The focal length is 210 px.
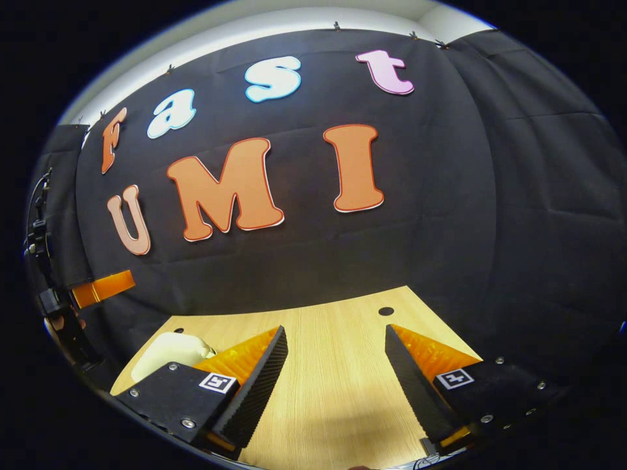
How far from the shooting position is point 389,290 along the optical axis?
30.33 inches

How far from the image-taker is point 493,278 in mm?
555

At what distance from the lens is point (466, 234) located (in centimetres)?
61.0

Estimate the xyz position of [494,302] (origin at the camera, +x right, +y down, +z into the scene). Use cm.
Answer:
(70.0, 29.5, 55.1)

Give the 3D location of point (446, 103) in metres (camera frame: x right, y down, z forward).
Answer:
(0.453, -0.539, 0.489)

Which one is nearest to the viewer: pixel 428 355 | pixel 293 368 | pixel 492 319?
pixel 428 355

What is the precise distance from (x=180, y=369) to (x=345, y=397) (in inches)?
17.46

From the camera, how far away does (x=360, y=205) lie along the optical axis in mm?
642

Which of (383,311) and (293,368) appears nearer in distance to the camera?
(293,368)

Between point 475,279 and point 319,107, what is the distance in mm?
878

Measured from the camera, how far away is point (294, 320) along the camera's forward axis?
0.693 meters

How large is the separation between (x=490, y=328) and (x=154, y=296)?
1502mm

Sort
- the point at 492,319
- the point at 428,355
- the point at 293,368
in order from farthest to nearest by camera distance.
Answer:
1. the point at 492,319
2. the point at 293,368
3. the point at 428,355

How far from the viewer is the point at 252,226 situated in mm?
642

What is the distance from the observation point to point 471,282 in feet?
2.077

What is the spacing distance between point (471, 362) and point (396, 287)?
756mm

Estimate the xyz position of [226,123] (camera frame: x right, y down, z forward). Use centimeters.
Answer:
(-27.7, -39.3, 52.7)

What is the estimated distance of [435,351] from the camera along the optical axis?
91 millimetres

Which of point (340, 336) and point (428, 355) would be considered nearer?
point (428, 355)

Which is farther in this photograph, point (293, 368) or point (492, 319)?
point (492, 319)

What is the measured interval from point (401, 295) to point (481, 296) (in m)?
0.351

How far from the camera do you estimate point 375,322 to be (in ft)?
1.943

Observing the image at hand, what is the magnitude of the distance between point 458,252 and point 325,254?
1.645 ft
